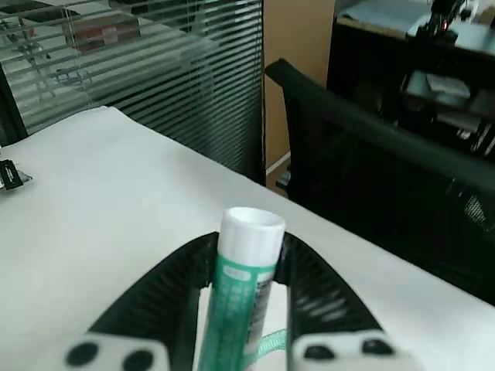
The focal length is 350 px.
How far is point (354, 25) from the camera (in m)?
1.297
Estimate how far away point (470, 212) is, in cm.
43.0
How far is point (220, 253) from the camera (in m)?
0.128
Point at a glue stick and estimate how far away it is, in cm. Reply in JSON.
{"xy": [251, 232], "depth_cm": 12.1}
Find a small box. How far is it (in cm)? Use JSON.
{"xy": [87, 35], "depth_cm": 68.0}
